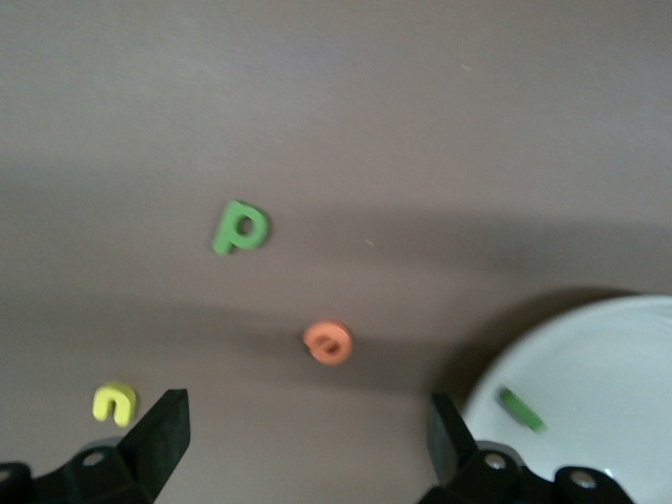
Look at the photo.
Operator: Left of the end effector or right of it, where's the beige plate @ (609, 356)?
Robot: Right, as far as I can tell.
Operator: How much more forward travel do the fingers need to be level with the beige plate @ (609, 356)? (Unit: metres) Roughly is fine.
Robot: Roughly 0.07 m.
